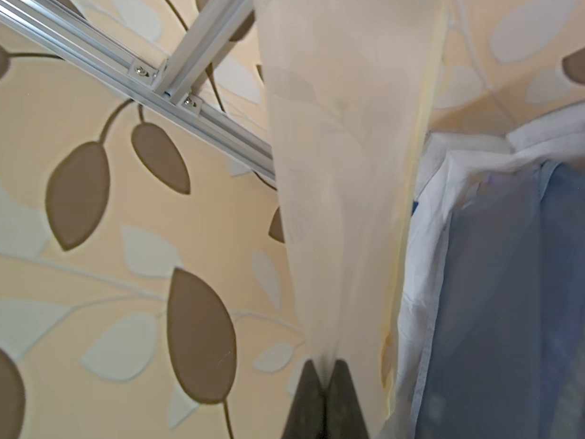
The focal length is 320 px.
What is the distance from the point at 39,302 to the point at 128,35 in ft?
0.907

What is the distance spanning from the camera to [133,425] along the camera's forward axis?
1.095 feet

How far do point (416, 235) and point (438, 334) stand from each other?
0.088 meters

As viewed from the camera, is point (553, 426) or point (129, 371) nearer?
point (553, 426)

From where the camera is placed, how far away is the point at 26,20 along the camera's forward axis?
1.160 ft

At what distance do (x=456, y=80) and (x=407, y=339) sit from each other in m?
0.285

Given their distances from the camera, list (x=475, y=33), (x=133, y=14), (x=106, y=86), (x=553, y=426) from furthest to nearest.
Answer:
(x=106, y=86) > (x=133, y=14) > (x=475, y=33) > (x=553, y=426)

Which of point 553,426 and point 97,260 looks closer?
point 553,426

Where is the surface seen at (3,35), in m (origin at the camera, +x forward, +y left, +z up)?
(0.350, 0.293, 0.178)

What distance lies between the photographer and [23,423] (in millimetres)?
289

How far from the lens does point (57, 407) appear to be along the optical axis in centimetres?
30.4

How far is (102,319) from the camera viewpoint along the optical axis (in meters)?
0.340

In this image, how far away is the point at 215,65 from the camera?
1.291ft

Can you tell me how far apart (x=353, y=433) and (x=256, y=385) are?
392mm

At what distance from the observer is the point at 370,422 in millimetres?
136

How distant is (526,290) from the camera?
21.5cm

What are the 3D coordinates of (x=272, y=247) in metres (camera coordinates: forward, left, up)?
(0.499, 0.028, -0.039)

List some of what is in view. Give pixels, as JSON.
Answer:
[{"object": "blue mesh pouch", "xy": [562, 298]}]
